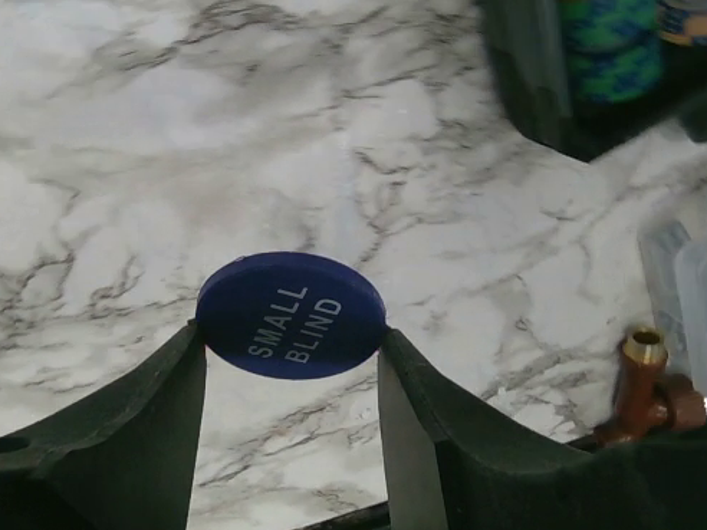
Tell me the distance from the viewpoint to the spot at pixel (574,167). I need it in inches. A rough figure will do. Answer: About 12 inches.
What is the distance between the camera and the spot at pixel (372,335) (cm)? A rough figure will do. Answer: About 14 centimeters.
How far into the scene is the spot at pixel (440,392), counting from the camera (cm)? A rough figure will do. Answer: Roughly 10 centimeters.
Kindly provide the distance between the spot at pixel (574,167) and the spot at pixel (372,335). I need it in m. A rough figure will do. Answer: approx 0.20 meters
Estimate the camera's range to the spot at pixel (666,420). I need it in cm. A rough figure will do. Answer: It's 40 centimeters away.
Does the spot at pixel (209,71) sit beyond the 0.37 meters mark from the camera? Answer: No
